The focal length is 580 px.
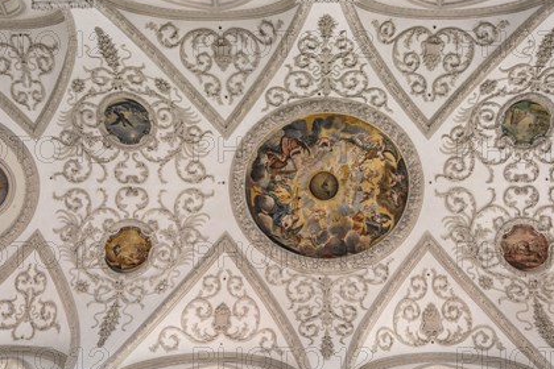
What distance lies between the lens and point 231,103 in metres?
13.9

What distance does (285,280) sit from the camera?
13903mm

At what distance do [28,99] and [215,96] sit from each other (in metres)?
4.30

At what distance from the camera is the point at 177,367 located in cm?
1349

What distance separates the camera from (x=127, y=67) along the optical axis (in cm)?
1356

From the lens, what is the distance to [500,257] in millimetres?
13509

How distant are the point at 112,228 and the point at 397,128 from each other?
7.23 m

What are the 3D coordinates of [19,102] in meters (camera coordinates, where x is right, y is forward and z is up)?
(-5.93, 14.00, 1.90)

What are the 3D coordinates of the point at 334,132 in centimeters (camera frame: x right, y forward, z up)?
(137, 1382, 124)

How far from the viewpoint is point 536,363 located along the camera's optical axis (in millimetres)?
12356

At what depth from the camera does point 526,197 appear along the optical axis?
44.3 ft

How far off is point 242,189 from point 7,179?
5.56 m

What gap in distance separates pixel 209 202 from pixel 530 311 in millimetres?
7978

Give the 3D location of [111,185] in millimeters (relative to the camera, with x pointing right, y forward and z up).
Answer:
(-3957, 14388, -16)

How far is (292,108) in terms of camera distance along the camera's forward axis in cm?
1375

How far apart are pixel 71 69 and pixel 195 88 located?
2.76m

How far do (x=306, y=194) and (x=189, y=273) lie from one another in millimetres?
3354

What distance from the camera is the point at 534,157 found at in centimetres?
1342
